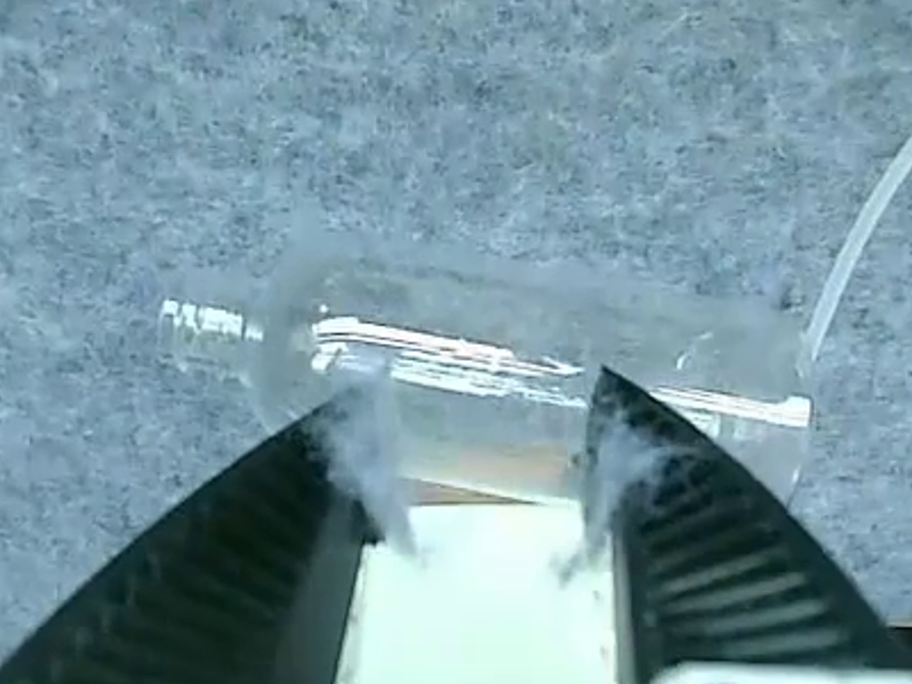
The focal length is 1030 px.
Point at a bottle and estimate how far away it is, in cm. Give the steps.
Location: (491, 352)
Edges: (160, 331), (808, 421)
Apparent size = √((808 - 160)² + (421 - 331)²) = 654 px
Actual size ≈ 13.2 cm
Distance from the camera = focal length · actual size / apparent size = 1030 · 13.2 / 654 = 20.8 cm
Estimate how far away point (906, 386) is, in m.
0.205
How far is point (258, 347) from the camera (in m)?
0.208
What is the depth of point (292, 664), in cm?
9.6
